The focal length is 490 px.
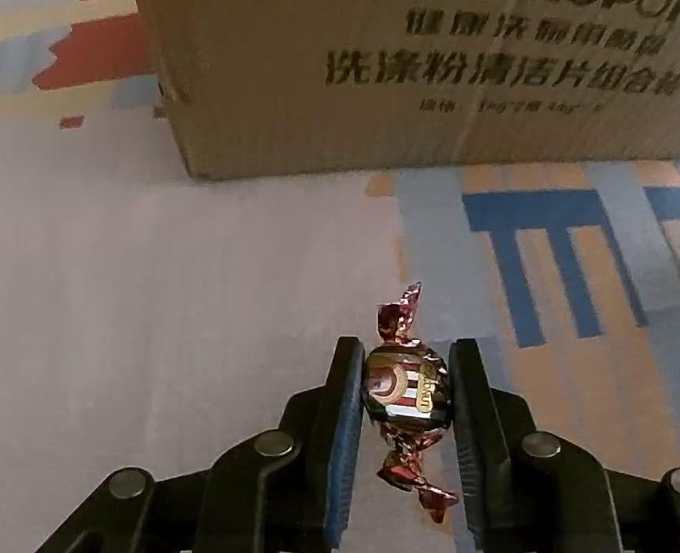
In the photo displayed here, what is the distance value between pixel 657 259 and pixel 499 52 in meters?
0.107

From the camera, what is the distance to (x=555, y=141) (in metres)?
0.170

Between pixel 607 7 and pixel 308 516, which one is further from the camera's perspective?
pixel 607 7

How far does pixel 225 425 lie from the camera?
5.50 inches

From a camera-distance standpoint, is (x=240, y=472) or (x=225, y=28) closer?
(x=240, y=472)

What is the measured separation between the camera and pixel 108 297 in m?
0.157

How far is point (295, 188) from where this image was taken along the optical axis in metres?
0.178

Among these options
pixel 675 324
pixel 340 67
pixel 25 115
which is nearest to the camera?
pixel 340 67

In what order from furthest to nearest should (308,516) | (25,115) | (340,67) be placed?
1. (25,115)
2. (340,67)
3. (308,516)

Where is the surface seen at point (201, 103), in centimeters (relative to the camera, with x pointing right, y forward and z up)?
(-4.3, 13.8, 5.1)

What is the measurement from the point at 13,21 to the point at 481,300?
329mm

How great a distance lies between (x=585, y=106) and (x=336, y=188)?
97 millimetres

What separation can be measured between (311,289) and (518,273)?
7.2 cm

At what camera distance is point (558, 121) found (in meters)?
0.159

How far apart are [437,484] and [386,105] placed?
0.117 meters

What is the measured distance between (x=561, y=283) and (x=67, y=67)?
25.7cm

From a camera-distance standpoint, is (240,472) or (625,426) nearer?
(240,472)

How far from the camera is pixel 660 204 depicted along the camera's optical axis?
0.583ft

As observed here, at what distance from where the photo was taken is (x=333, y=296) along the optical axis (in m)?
0.159

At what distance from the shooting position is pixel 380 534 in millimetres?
125

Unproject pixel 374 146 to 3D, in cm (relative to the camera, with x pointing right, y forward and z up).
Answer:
(1.1, 16.6, 4.5)

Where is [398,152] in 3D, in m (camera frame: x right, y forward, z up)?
(0.020, 0.170, 0.044)

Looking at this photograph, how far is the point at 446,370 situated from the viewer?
0.113 m
